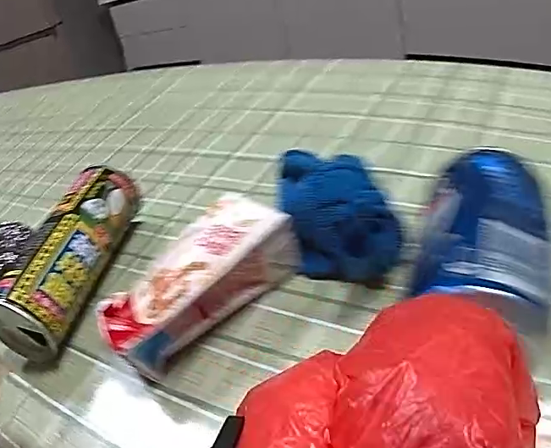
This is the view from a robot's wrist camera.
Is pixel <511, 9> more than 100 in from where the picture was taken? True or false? false
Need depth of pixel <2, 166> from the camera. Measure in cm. ~56.6 cm
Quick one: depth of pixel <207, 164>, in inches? ~16.2 in
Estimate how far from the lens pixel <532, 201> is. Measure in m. ~0.206 m
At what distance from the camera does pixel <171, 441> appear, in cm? ~21.9 cm
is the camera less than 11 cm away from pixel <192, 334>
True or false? false
